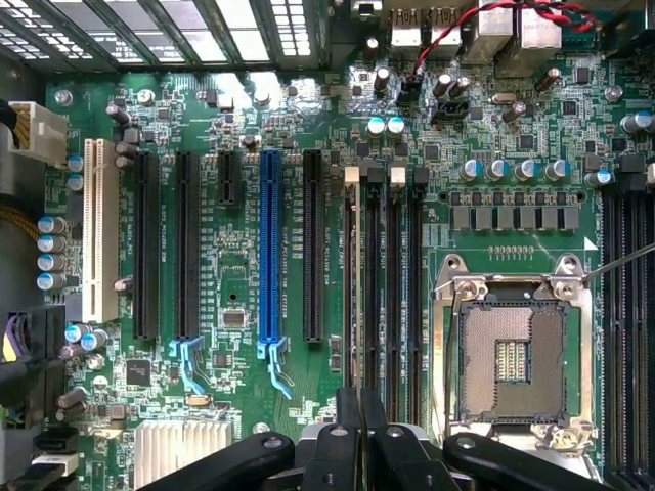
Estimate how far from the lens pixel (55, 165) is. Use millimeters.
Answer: 196 millimeters
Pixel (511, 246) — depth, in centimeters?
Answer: 19.5 centimeters
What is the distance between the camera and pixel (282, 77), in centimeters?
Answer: 20.0 centimeters
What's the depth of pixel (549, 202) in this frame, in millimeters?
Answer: 194 millimeters
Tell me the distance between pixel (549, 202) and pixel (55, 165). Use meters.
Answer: 0.242 meters
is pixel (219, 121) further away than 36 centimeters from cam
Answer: no
